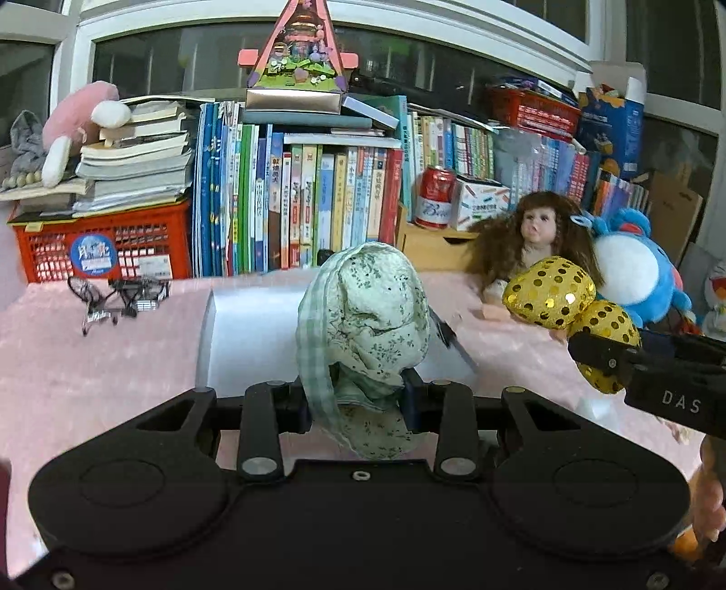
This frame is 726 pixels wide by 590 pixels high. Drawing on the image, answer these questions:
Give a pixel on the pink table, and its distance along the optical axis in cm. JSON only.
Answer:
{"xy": [91, 377], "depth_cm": 29.9}

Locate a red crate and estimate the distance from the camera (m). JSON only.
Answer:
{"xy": [105, 245], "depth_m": 0.453}

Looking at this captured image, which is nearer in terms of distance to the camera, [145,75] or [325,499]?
[325,499]

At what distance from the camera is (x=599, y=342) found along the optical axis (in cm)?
15.8

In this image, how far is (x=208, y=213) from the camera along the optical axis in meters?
0.509

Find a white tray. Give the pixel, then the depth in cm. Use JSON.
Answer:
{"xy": [245, 336], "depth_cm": 41.7}

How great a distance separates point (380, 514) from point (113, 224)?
0.578 meters

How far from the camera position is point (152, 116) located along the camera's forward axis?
41.3 centimetres

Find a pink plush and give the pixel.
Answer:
(77,127)

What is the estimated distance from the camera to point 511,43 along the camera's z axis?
24.78 inches

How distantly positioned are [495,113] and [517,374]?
0.598 meters

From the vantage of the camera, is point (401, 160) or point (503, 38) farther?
point (503, 38)

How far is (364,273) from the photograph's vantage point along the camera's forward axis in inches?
5.19

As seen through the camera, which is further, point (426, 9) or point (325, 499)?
point (426, 9)

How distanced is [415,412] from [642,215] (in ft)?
2.189

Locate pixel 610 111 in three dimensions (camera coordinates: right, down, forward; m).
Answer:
(0.601, -0.420, 0.568)

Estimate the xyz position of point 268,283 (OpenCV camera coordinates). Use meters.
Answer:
(-0.156, -0.004, 0.564)

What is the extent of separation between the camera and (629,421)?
319mm

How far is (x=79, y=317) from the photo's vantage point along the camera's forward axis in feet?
1.261

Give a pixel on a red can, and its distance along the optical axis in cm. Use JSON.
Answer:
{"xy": [436, 195], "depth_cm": 58.5}

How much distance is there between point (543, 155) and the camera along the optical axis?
0.637 metres

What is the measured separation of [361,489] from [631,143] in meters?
0.935
